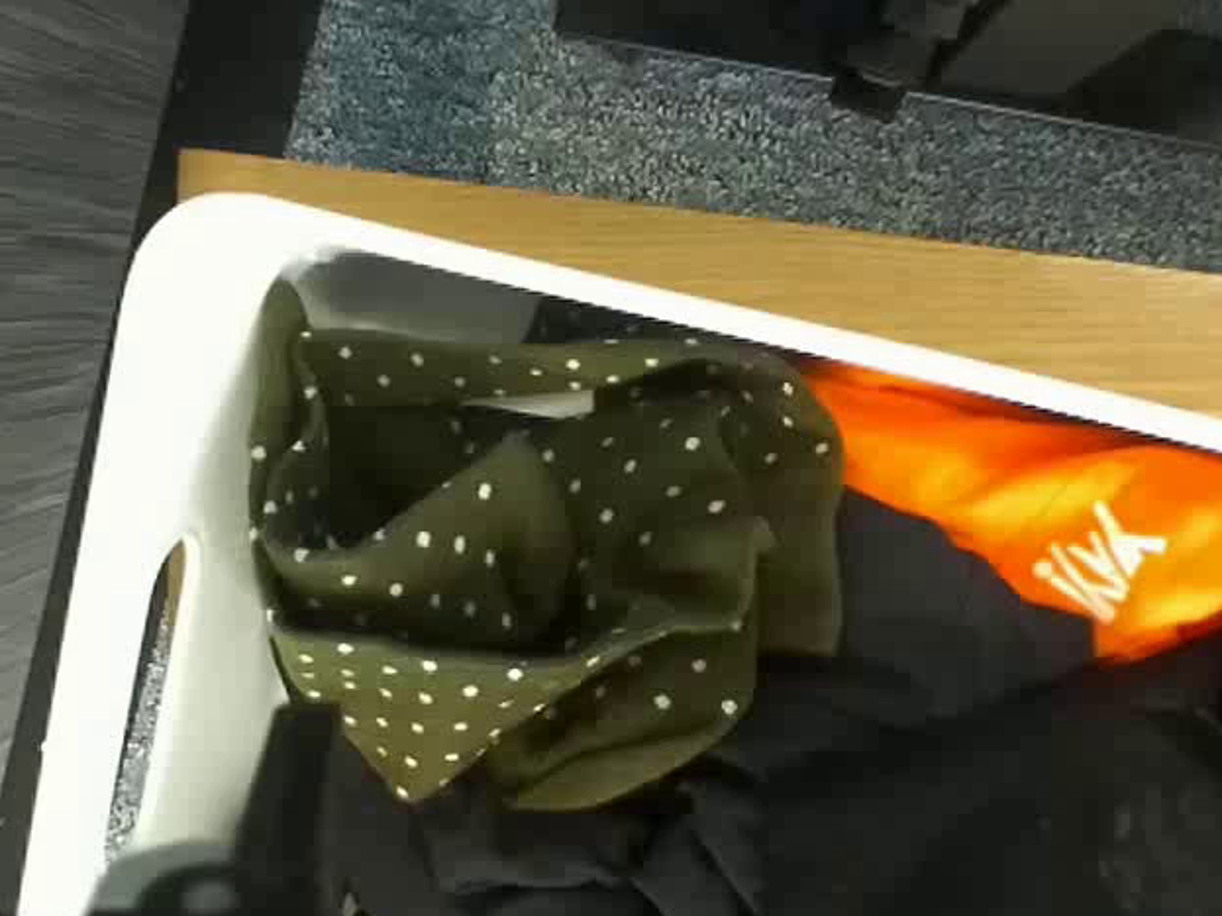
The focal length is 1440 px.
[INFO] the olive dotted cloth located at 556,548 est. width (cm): 16.5
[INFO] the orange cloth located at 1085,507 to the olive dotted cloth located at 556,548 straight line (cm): 14.6
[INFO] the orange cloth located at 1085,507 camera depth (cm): 39.7
